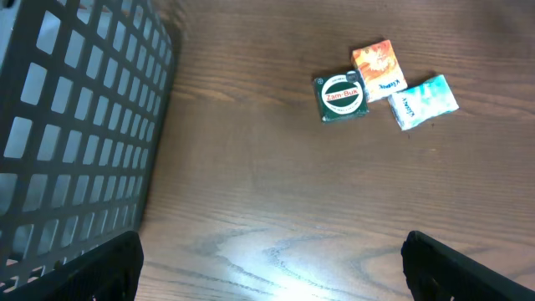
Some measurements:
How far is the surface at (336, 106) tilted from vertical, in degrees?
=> 88
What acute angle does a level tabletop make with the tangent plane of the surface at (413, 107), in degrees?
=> 9
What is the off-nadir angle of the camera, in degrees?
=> 8
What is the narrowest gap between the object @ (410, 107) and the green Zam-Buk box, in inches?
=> 1.1
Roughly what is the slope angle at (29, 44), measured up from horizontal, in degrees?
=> 80
